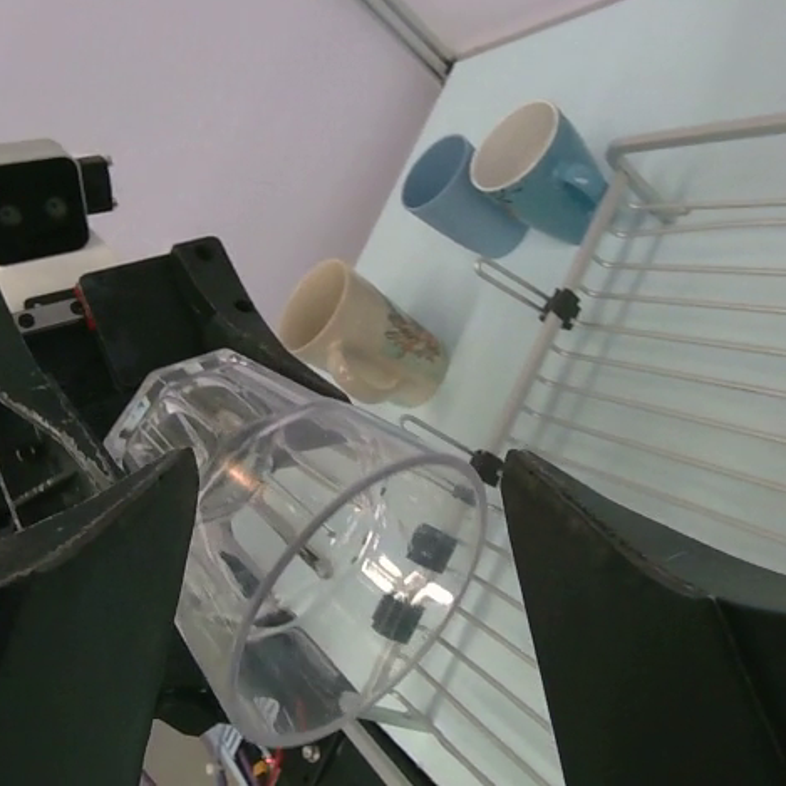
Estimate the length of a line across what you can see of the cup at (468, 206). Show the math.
True span ≈ 11.8 cm
Opposite edges: (420, 158), (511, 249)
Span in pixels = √((511 - 420)² + (249 - 158)²) = 129 px
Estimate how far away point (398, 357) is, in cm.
56.9
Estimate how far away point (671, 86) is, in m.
0.545
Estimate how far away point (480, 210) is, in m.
0.565
